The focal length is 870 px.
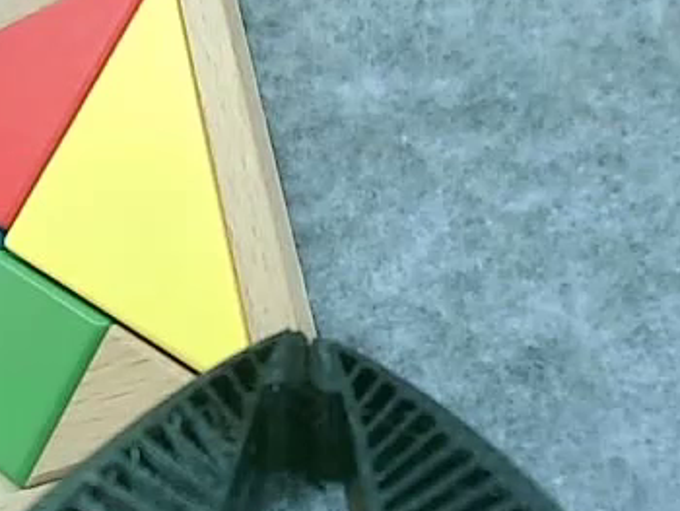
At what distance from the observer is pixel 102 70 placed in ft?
0.60

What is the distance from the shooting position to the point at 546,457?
0.468 ft

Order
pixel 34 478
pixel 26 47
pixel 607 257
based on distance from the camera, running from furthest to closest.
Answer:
pixel 26 47 → pixel 34 478 → pixel 607 257

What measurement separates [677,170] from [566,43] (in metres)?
0.03

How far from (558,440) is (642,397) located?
0.049ft

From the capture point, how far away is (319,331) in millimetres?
162

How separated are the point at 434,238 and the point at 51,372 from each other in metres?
0.08

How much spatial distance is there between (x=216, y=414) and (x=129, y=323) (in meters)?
0.06

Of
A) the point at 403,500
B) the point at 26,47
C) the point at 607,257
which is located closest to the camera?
the point at 403,500

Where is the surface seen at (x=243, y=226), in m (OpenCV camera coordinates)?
(-0.018, -0.005, 0.161)

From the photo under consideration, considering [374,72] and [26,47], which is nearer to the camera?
[374,72]

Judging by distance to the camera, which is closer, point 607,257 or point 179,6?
point 607,257

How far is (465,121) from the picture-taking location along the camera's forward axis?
160 mm

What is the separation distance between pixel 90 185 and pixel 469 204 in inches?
2.98

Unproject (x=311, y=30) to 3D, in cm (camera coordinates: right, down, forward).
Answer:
(-0.6, -4.6, 17.7)

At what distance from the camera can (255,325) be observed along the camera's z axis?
0.16 m

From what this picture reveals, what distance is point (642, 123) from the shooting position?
0.15 metres

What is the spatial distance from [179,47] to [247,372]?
79 mm

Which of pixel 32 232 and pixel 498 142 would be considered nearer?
pixel 498 142

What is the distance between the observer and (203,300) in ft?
0.53

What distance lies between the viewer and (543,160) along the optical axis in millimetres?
153

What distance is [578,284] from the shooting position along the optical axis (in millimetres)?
147

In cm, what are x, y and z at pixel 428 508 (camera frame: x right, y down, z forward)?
(1.0, 2.7, 9.7)
